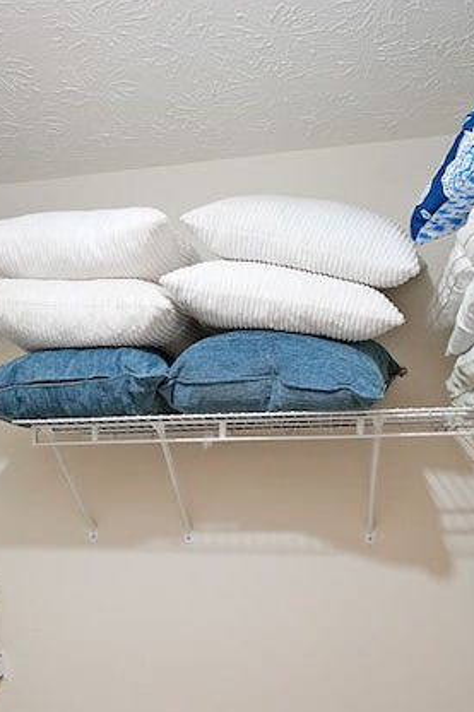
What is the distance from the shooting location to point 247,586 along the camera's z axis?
5.45 feet

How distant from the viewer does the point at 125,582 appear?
1715mm

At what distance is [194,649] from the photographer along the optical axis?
5.40ft

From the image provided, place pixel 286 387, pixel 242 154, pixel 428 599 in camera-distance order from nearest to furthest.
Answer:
pixel 286 387 < pixel 428 599 < pixel 242 154

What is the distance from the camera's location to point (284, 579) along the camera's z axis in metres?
1.65

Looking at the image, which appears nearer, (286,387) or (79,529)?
(286,387)

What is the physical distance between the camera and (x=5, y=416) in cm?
153

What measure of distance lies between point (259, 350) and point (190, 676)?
2.99ft

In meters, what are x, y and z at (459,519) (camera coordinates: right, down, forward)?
(0.56, 0.42, 1.62)

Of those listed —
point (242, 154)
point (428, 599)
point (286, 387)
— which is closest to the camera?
point (286, 387)

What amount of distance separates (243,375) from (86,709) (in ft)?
3.51

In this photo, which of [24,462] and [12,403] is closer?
[12,403]

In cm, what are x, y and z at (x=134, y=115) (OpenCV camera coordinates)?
(-24, -51, 169)

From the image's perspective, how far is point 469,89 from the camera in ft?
5.43

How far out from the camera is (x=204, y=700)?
1615 mm

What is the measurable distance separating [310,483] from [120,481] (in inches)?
20.4

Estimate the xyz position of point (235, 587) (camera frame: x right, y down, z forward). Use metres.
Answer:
(0.00, 0.62, 1.67)

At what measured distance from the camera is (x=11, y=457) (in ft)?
6.06

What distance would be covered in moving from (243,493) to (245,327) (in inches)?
18.8

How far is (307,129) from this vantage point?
5.84 ft

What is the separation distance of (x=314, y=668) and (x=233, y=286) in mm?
980

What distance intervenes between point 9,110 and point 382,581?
1.41 meters
